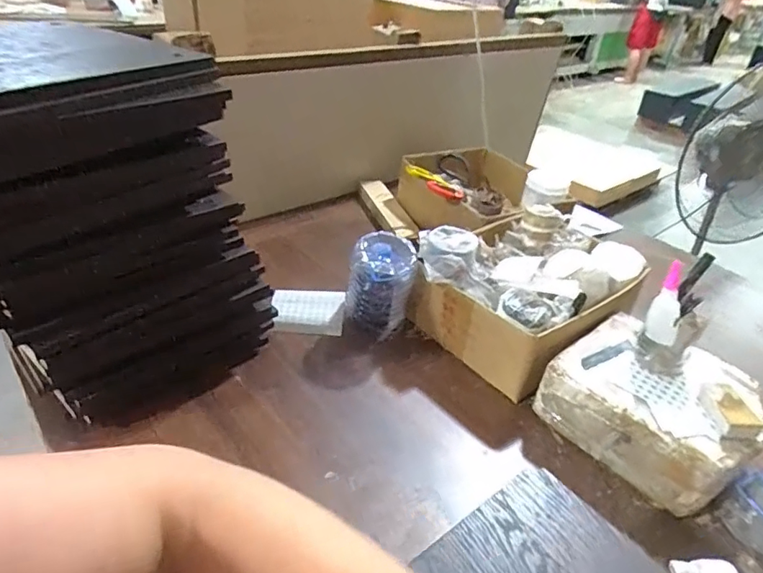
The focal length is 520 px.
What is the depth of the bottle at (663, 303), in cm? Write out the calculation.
Edge pixels: (675, 259), (663, 345)
Physical span ~ 10.7 cm
Span in the image = sqrt((675 - 663)**2 + (345 - 259)**2) = 87 px
Distance from the camera = focal length * physical span / span in the image = 520 * 10.7 / 87 = 64.0 cm
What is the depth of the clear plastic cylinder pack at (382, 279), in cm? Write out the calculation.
Edge pixels: (391, 233), (365, 333)
Physical span ~ 16.4 cm
Span in the image = sqrt((391 - 365)**2 + (333 - 233)**2) = 103 px
Distance from the camera = focal length * physical span / span in the image = 520 * 16.4 / 103 = 82.8 cm
